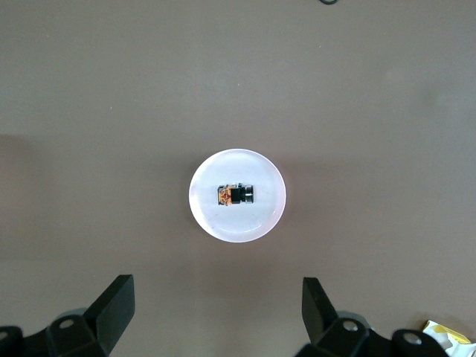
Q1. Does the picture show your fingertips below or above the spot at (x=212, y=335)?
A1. above

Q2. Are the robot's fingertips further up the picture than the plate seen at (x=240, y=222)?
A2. no

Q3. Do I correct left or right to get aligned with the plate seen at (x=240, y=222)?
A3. right

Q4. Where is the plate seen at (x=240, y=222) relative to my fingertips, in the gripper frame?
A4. right by 1.6 cm / down by 7.4 cm / forward by 40.6 cm

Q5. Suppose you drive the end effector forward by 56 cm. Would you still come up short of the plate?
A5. no

